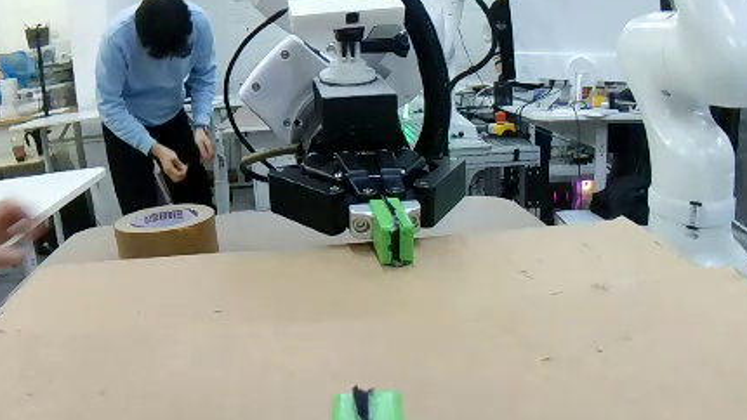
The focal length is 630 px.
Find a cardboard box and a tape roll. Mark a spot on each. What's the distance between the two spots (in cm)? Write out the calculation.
Cardboard box: pixel (614, 379), depth ≈ 17.5 cm
Tape roll: pixel (162, 231), depth ≈ 60.5 cm
Offset in the image plane ≈ 25.3 cm
Depth offset = 60.5 − 17.5 = 43.0 cm
Distance = √(offset in the image plane² + depth offset²) = √(25.3² + 43.0²) = 49.9 cm
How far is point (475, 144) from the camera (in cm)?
224.6
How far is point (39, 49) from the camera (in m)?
4.64
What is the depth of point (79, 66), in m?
3.87
